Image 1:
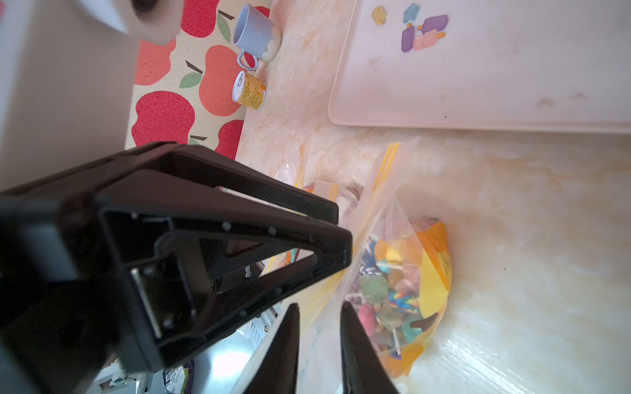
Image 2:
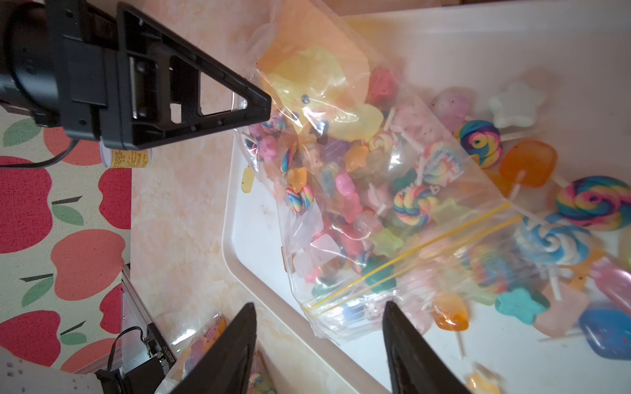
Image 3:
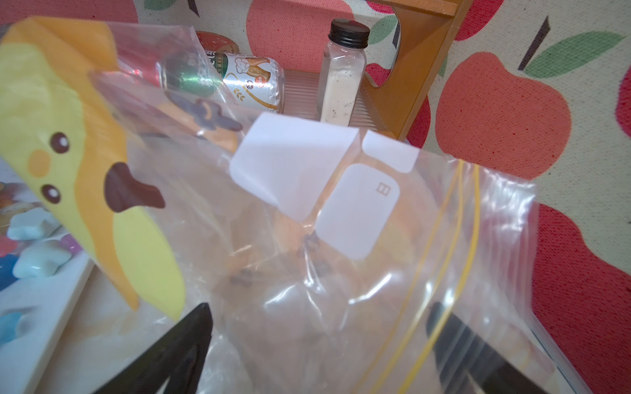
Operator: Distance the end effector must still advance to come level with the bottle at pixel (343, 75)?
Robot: Around 21.4 centimetres forward.
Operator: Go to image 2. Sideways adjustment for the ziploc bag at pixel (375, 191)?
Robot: I'd say 3.9 centimetres right.
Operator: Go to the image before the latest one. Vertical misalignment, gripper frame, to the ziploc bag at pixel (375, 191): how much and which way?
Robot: 2.0 centimetres up.
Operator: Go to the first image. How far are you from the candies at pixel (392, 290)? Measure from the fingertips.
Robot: 10.8 centimetres from the fingertips.
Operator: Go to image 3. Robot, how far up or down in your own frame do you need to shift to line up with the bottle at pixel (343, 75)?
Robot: Target offset 8.5 centimetres up.
